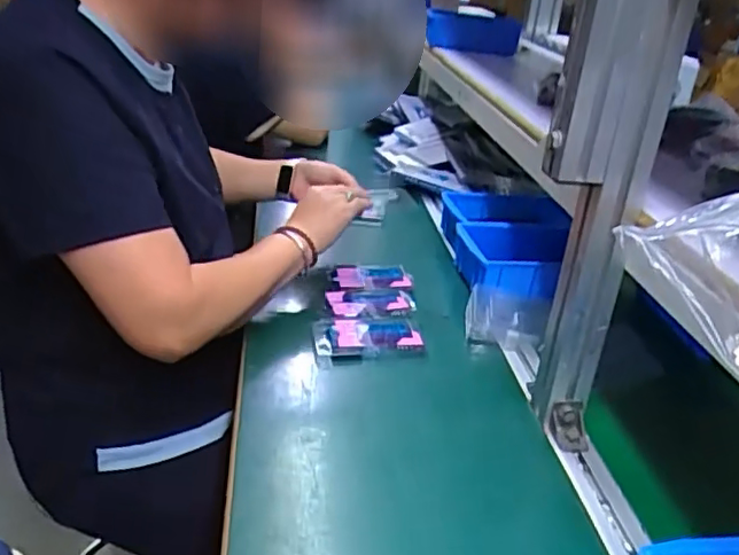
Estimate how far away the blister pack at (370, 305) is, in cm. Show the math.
Edges: (325, 305), (415, 303)
Physical span ≈ 11.3 cm
Span in the image = sqrt((415 - 325)^2 + (305 - 303)^2) = 90 px
Focal length ≈ 670 px
Distance from the camera = focal length * physical span / span in the image = 670 * 11.3 / 90 = 84.1 cm
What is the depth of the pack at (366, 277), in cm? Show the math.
Edges: (329, 277), (411, 278)
Physical span ≈ 11.0 cm
Span in the image = sqrt((411 - 329)^2 + (278 - 277)^2) = 82 px
Distance from the camera = focal length * physical span / span in the image = 670 * 11.0 / 82 = 89.9 cm
